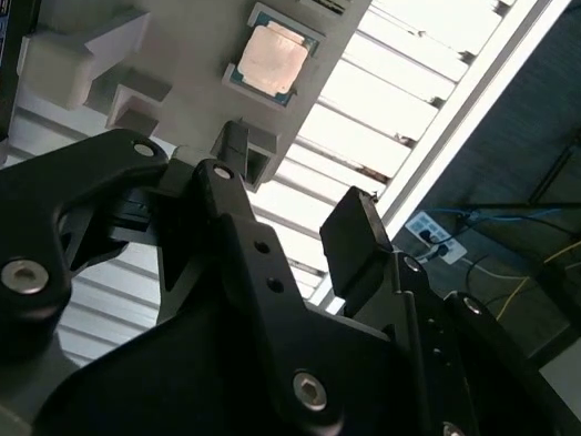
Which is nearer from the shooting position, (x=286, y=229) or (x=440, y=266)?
(x=286, y=229)

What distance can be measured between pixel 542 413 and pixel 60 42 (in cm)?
22.6

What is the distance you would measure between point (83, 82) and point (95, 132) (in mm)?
173

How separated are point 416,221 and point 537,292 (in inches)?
22.34

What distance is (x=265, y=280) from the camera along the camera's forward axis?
7.9cm

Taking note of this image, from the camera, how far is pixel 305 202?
16.11 inches

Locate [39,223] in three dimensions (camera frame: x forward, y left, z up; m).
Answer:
(0.069, 0.041, -0.001)

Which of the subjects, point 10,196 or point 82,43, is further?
point 82,43

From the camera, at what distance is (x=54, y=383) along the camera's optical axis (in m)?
0.06

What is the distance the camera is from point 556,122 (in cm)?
125.5

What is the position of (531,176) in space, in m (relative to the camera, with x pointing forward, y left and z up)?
(1.340, -0.718, 0.124)

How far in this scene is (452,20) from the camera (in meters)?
0.33

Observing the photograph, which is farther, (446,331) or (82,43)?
(82,43)

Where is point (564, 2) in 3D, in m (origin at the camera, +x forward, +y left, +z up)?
(0.324, -0.202, 0.158)

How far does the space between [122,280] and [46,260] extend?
41.7 cm

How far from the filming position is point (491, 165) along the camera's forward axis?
131.6cm

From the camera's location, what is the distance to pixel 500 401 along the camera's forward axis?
0.10 m

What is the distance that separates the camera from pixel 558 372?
1734mm

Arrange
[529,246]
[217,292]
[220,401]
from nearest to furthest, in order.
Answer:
1. [220,401]
2. [217,292]
3. [529,246]

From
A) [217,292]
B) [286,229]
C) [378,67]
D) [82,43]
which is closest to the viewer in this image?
[217,292]

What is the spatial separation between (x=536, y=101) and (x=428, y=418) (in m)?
1.36

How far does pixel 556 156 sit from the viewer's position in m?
1.31

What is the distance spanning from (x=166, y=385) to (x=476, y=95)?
0.36 m
